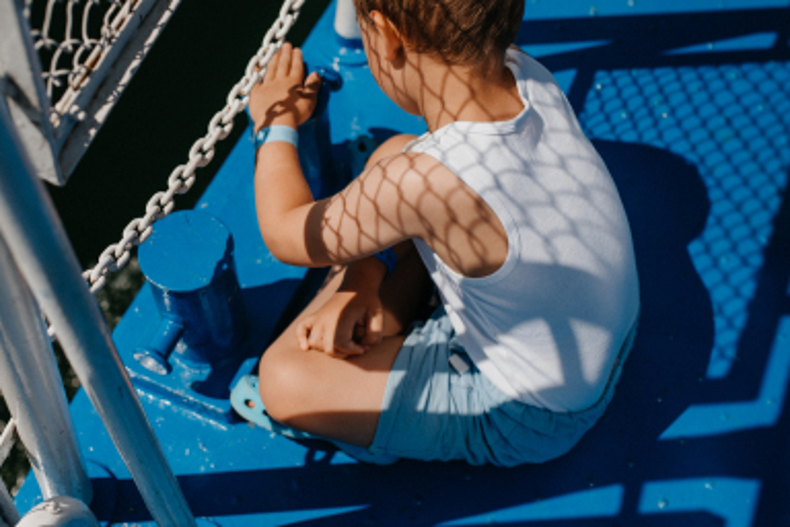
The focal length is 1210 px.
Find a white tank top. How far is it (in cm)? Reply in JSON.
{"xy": [546, 256], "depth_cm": 113.1}
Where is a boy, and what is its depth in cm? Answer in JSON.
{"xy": [447, 213], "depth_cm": 112.0}
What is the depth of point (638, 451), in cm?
132.2
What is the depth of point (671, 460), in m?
1.31
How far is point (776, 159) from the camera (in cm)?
154.8
